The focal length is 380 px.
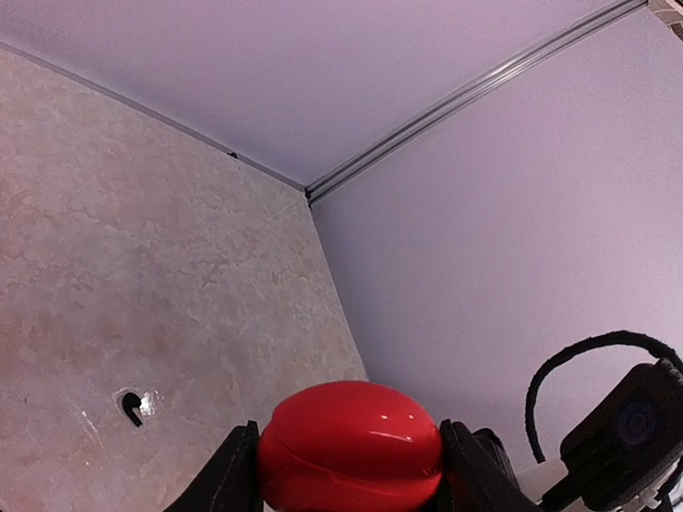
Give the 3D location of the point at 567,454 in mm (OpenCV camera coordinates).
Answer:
(81, 72, 106)

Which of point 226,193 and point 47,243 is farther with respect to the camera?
point 226,193

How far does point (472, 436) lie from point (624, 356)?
619 millimetres

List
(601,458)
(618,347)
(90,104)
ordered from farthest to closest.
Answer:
(618,347)
(90,104)
(601,458)

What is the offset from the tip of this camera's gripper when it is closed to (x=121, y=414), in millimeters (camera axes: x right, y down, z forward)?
(-195, 87, 176)

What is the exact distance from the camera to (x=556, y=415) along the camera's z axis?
1.763 feet

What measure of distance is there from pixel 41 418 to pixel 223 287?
0.943ft

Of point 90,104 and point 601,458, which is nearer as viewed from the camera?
point 601,458

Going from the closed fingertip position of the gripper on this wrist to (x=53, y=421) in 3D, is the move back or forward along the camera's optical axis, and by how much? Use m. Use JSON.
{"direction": "forward", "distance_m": 0.121}

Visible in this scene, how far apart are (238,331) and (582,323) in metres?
0.547

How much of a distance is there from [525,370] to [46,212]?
71.8 cm

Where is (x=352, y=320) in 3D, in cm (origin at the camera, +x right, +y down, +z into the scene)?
(2.1, 13.3, 77.9)

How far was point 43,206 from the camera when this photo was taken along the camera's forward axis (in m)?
0.288

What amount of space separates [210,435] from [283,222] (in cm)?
41.8

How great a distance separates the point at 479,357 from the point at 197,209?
1.735ft

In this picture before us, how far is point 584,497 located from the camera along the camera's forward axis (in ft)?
0.305

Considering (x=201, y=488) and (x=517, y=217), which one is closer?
(x=201, y=488)

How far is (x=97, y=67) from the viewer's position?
1.357 feet

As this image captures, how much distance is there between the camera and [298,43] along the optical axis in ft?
1.683

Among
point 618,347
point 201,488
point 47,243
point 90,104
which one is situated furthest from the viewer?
point 618,347

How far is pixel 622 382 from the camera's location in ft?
0.334

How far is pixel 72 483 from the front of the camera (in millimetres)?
200

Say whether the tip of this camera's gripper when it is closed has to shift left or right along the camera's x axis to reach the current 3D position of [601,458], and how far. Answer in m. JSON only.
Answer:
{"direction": "right", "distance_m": 0.084}

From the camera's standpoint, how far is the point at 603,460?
0.091m

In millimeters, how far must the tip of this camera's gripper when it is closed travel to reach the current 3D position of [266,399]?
372

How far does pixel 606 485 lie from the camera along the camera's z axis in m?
0.088

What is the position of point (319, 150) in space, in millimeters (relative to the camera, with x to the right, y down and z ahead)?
(-48, -221, 767)
